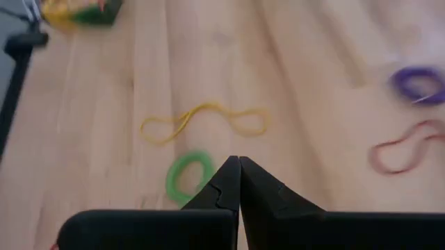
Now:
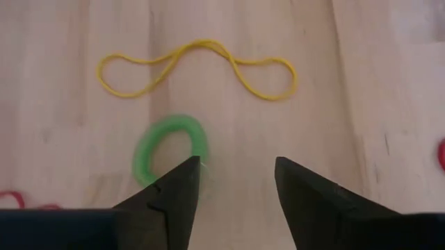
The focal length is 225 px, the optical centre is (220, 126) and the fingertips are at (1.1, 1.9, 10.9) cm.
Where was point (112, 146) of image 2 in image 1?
[151, 175]
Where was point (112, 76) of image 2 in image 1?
[149, 131]
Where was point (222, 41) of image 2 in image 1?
[218, 101]
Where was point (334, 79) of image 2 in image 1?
[293, 117]
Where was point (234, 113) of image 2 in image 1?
[230, 146]
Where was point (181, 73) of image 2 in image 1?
[193, 125]
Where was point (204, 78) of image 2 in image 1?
[208, 126]
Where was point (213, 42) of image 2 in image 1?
[213, 103]
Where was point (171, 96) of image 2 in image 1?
[188, 139]
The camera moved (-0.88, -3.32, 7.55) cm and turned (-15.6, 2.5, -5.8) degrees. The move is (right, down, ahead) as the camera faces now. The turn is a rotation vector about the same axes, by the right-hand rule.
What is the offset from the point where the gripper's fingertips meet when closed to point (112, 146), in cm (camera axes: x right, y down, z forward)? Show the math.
In image 1: (151, 175)
Lens distortion: small
With the camera's turn undone = (151, 175) rotated by (15.6, -2.5, 5.8) degrees = (140, 106)
Disparity in y = 106 - 146 = -40 px
Pixels from centre = 106 - 126 = -20 px
Depth = (focal length * move down - pixels from centre * move ahead) / disparity = (225 * (-3.32) - (-20) * 7.55) / (-40) = (-747 - (-151)) / (-40) = -596 / (-40) = 14.9 cm
Right of the camera = (x - centre x) * depth / focal length = (112 - 220) * 14.9 / 225 = -7.2 cm
Down from the camera = (y - centre y) * depth / focal length = (146 - 126) * 14.9 / 225 = 1.3 cm
Offset = (right, down, depth) - fingertips = (-7.2, 1.3, 14.9) - (1.1, 1.9, 10.9) = (-8.3, -0.6, 4.0) cm
Between the fingers? no
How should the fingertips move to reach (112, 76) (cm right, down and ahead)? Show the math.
In image 1: (149, 131)
Lens distortion: small
With the camera's turn undone = (149, 131) rotated by (15.6, -2.5, 5.8) degrees = (138, 60)
Disparity in x = 138 - 112 = 26 px
Pixels from centre = 138 - 220 = -82 px
Depth = (focal length * move right - pixels from centre * move ahead) / disparity = (225 * (-0.88) - (-82) * 7.55) / 26 = (-198 - (-619.1)) / 26 = 421.1 / 26 = 16.2 cm
Right of the camera = (x - centre x) * depth / focal length = (112 - 220) * 16.2 / 225 = -7.8 cm
Down from the camera = (y - centre y) * depth / focal length = (76 - 126) * 16.2 / 225 = -3.6 cm
Offset = (right, down, depth) - fingertips = (-7.8, -3.6, 16.2) - (1.1, 1.9, 10.9) = (-8.9, -5.5, 5.3) cm
Between the fingers? no
